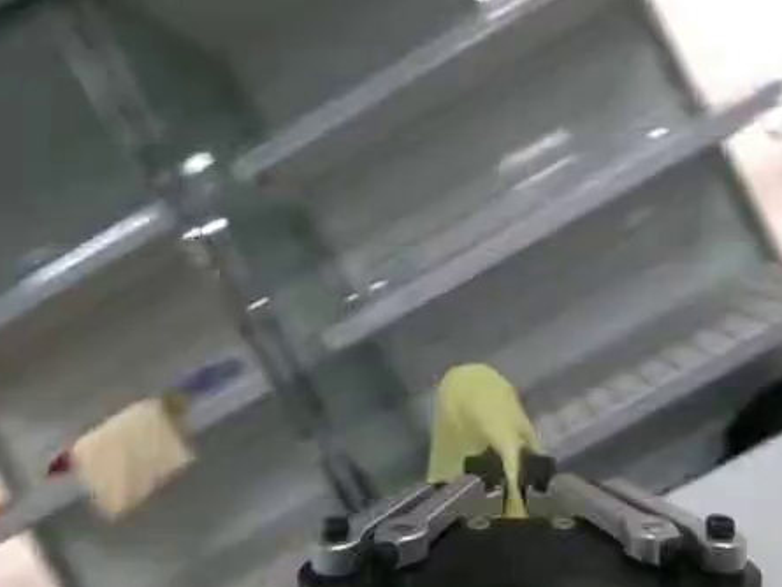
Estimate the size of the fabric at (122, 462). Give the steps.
Real size ≈ 19.3 cm
Endpoints: (87, 486), (180, 424)
Size in the image = √((180 - 87)² + (486 - 424)²) = 112 px
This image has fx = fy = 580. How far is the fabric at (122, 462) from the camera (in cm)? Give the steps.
Depth = focal length · real size / size in the image = 580 · 19.3 / 112 = 99.9 cm
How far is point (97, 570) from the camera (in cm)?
142.6
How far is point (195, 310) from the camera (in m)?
1.389
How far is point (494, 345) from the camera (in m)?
1.370
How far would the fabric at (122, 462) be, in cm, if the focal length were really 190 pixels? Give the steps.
Depth = focal length · real size / size in the image = 190 · 19.3 / 112 = 32.7 cm
